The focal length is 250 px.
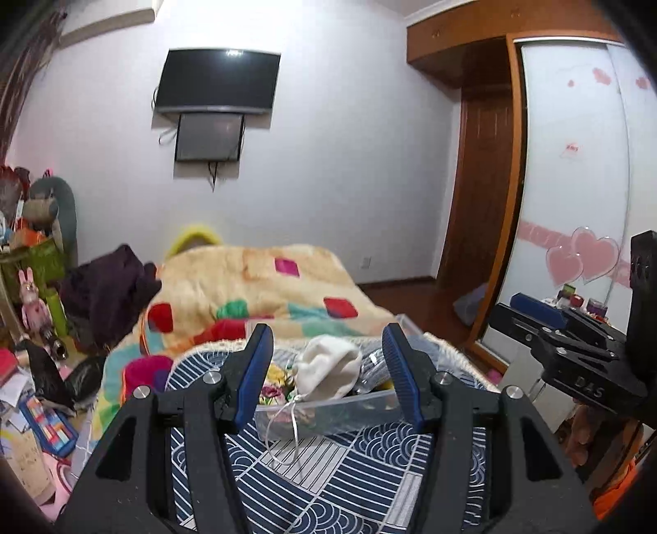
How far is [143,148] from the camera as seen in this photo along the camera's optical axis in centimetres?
107.0

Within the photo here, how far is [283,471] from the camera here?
0.636 feet

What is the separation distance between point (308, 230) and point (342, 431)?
5.082 ft

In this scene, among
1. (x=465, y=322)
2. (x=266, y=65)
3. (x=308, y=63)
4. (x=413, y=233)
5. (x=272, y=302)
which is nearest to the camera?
(x=272, y=302)

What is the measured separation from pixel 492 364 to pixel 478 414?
60.27 inches

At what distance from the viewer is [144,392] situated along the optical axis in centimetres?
6.3

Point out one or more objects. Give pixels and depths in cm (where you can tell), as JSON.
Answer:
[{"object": "clear plastic bin", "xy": [329, 415]}, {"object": "white drawstring pouch", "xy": [329, 370], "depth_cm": 23.8}, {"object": "colourful patchwork blanket", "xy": [267, 288], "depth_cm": 71.4}, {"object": "TV", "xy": [218, 82], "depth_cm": 106.9}, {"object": "blue patterned bedspread", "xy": [329, 473], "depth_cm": 19.9}, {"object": "wardrobe", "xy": [575, 206]}]

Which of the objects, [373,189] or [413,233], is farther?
[413,233]

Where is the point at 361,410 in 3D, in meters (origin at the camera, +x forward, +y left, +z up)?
(0.238, -0.035, -0.155)

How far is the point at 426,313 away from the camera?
1.87m

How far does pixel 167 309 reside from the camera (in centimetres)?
57.5

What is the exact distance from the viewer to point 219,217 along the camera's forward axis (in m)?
1.44

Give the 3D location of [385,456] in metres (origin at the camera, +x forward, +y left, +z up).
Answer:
(0.222, -0.064, -0.216)

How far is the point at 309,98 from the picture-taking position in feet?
4.57

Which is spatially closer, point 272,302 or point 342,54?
point 272,302

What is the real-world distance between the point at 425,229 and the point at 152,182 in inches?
86.81

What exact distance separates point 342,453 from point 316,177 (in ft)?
5.28

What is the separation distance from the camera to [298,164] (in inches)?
60.46
